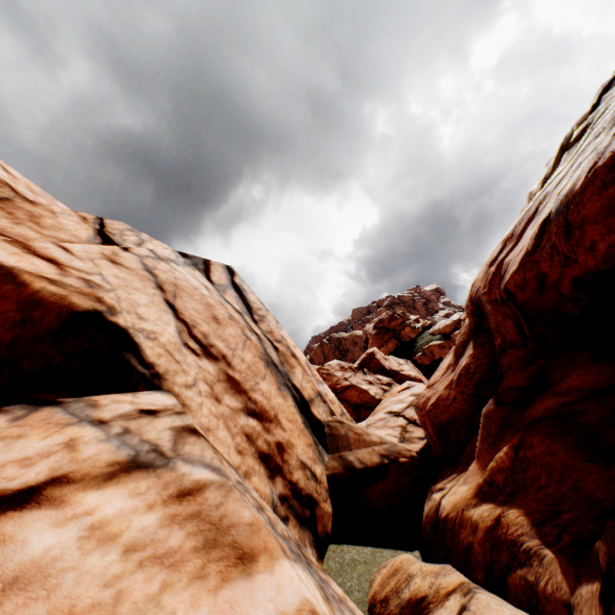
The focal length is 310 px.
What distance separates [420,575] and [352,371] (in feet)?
73.7

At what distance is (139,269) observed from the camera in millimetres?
9008

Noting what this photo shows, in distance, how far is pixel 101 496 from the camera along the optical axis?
11.6ft

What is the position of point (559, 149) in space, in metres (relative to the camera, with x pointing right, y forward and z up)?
(9.52, 11.60, 5.96)

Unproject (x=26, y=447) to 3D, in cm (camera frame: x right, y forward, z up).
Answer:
(-365, 399, -182)

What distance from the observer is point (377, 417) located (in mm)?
18219

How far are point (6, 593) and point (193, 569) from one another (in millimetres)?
1445

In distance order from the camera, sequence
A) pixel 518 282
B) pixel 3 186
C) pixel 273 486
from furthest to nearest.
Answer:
pixel 3 186 → pixel 273 486 → pixel 518 282

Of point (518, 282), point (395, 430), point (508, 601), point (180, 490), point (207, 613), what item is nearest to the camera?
point (207, 613)

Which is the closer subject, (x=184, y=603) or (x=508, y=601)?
(x=184, y=603)

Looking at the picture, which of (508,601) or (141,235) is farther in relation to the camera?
(141,235)

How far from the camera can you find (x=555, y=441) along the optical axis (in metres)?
5.28

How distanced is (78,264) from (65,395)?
3.21 meters

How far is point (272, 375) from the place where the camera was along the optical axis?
11742 mm

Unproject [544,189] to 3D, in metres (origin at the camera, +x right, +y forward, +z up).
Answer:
(6.01, 7.80, 2.99)

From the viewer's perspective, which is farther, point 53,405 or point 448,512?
point 448,512

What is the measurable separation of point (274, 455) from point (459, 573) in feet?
17.3

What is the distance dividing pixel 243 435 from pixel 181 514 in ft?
17.0

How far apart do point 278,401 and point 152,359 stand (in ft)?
17.3

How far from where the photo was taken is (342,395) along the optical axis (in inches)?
1028

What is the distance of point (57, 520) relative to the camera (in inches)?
124

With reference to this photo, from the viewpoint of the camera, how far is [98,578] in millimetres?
2734

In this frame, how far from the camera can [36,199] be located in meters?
10.3
